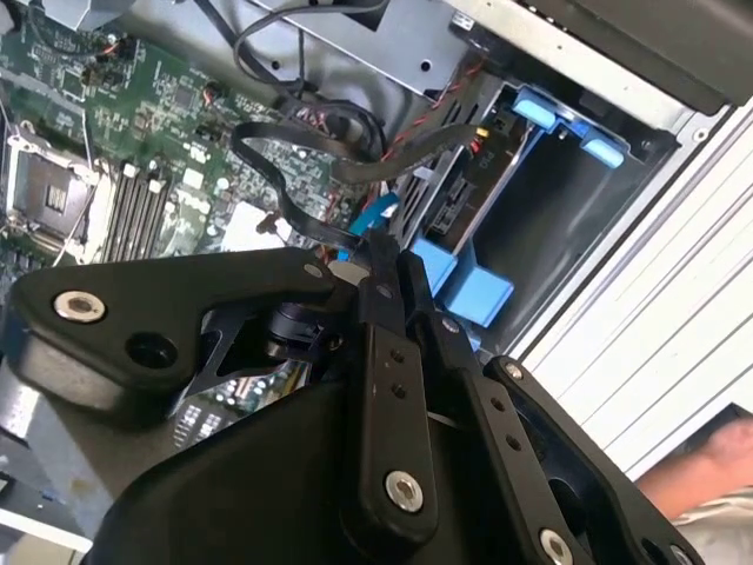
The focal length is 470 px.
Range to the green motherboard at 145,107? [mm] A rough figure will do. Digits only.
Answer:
332
